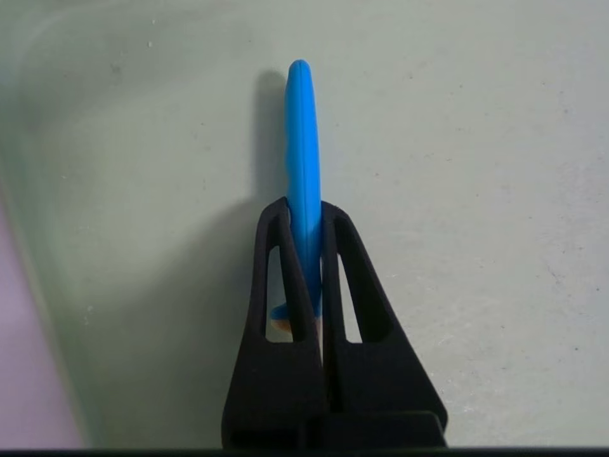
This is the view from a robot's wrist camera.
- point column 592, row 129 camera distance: 16.9 cm
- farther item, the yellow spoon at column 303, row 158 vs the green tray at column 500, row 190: the green tray
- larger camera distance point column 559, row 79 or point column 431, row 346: point column 559, row 79
